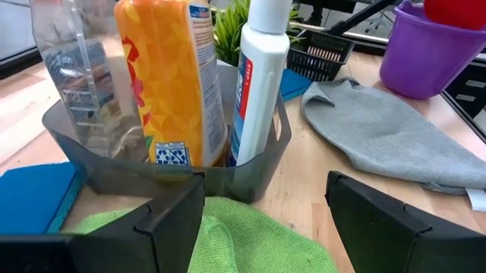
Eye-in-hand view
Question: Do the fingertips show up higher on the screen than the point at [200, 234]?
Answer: yes

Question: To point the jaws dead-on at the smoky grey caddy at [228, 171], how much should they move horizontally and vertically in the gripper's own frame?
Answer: 2.4 cm left, 3.7 cm down

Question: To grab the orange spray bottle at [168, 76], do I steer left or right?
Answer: left

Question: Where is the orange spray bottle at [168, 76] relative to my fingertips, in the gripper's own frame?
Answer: 6.7 cm left, 3.8 cm up, 8.7 cm forward

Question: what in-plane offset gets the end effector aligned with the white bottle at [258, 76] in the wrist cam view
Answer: 0.2 cm left, 3.9 cm up

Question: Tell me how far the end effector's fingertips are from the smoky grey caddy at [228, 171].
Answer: 9.3 cm

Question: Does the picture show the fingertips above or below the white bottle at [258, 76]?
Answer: below

